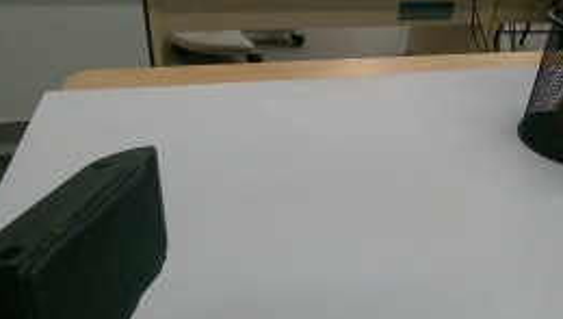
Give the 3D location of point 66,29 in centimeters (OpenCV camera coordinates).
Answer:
(-57.6, -35.2, 132.0)

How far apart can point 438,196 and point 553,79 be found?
0.425ft

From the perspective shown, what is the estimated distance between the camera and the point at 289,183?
0.310 meters

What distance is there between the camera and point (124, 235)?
0.265ft

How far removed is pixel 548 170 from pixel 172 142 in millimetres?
275

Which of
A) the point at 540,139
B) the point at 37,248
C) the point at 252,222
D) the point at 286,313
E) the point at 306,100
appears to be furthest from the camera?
the point at 306,100

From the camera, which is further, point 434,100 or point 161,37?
point 161,37

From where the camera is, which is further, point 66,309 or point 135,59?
point 135,59

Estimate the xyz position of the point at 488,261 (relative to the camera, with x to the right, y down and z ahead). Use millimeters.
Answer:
(114, 56, 250)

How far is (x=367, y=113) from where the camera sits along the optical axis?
0.393 meters

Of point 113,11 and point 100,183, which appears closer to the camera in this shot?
point 100,183

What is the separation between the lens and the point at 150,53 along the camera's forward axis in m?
1.422

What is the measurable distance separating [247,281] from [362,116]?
0.197 m

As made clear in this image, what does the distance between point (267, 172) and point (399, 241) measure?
102 millimetres

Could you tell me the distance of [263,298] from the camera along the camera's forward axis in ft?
0.760

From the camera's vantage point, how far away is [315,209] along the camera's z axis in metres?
0.287

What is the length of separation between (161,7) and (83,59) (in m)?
0.261

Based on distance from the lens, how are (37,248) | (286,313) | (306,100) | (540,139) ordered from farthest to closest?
(306,100)
(540,139)
(286,313)
(37,248)

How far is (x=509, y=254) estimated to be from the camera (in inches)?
9.96

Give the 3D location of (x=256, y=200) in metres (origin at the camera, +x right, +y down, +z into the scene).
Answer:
(-0.014, 0.025, 0.295)

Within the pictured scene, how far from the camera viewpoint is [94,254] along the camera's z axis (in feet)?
0.239

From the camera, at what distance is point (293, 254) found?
25.6 cm

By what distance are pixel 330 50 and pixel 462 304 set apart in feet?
6.778
